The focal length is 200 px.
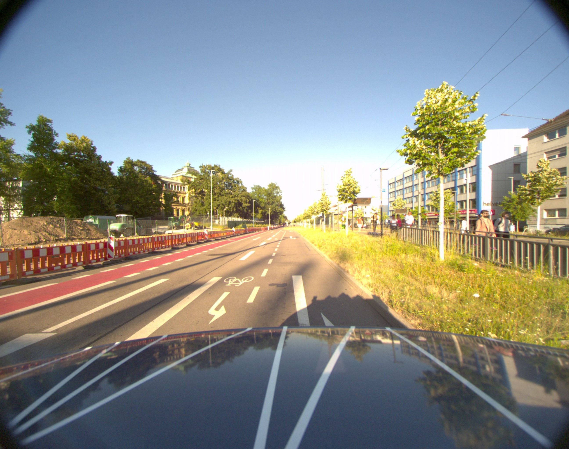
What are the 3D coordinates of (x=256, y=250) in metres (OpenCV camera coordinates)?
(-1.85, 1.55, 12.79)

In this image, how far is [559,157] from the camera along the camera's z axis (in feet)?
89.5

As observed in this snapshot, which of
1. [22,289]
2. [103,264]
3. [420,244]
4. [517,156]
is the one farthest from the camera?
[517,156]

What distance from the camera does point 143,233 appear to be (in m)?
25.8

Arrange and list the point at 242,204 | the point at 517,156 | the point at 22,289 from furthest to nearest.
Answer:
the point at 242,204, the point at 517,156, the point at 22,289

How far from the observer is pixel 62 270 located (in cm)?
759

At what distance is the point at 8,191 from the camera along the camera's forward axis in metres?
37.3

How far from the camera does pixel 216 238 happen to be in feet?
78.3

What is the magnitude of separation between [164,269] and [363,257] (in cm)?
812

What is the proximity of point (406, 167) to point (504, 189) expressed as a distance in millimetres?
50865

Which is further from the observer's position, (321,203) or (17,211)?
(17,211)

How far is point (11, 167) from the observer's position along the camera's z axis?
124ft

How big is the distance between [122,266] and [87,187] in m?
45.3

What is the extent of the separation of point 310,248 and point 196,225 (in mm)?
34842

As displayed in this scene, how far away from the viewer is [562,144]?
2699 cm

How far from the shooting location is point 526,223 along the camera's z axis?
31176 millimetres

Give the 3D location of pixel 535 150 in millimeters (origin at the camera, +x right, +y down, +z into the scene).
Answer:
(37491, -11399, 30018)

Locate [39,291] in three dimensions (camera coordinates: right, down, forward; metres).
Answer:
(-7.19, 1.89, 5.83)

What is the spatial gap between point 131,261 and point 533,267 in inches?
590

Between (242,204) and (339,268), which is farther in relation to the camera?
(242,204)

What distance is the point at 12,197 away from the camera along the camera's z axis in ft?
122

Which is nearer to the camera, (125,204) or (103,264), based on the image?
(103,264)

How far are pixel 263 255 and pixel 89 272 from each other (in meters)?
7.32
